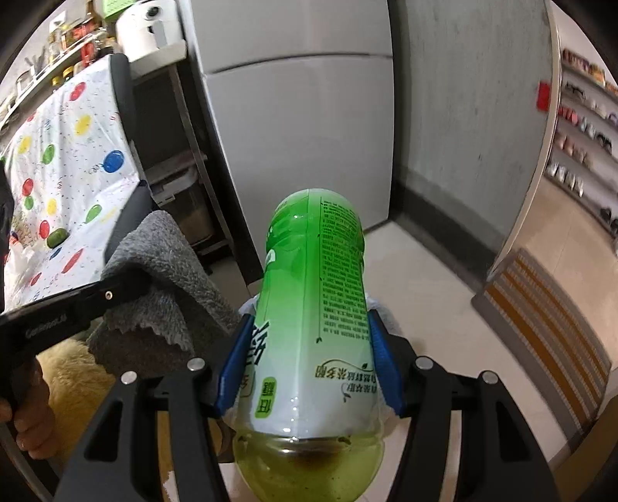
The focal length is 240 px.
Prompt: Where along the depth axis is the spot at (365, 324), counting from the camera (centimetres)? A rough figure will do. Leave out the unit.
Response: 10

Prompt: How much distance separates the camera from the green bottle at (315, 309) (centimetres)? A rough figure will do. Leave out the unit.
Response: 10

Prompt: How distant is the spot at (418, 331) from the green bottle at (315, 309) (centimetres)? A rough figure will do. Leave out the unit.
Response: 59

